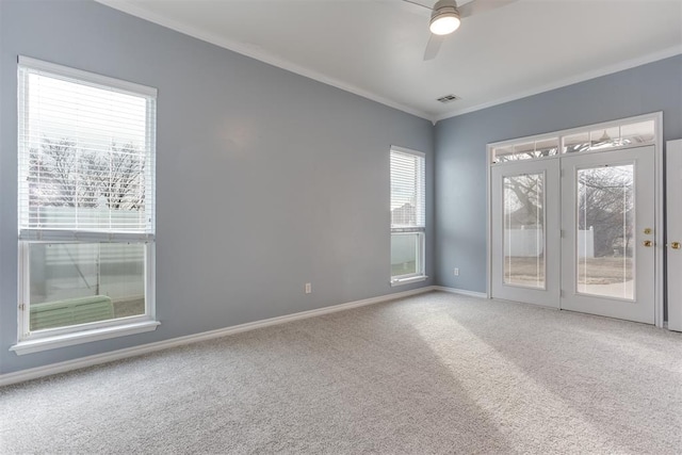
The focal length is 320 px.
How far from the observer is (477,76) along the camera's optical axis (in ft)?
13.4

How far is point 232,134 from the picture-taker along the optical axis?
11.0ft

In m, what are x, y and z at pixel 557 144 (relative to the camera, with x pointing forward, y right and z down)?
(4.36, 2.93, -1.12)

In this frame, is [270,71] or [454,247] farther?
[454,247]

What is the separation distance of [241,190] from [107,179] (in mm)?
1157

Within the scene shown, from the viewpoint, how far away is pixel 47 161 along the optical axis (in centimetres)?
249

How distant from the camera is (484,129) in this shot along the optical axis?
5.05 metres

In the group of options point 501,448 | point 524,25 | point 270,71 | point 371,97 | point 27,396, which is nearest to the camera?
point 501,448

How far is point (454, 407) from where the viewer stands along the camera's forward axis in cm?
202

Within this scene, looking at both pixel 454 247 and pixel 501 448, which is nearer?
pixel 501 448

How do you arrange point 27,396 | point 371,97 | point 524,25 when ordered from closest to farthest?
point 27,396
point 524,25
point 371,97

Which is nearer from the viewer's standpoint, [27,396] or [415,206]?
[27,396]

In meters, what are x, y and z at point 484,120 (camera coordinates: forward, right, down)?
(5.05, 2.24, -1.67)

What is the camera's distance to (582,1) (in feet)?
8.84

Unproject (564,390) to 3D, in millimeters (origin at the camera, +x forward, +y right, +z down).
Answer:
(2229, 1541, 1126)

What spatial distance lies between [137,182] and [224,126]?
3.22 feet

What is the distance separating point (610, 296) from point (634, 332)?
625mm

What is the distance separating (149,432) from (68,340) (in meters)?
1.30

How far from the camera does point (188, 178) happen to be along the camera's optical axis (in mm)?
3084

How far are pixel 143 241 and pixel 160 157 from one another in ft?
2.54

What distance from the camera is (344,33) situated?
315cm

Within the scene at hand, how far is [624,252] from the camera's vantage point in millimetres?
3818

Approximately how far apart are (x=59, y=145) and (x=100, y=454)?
2.24 meters
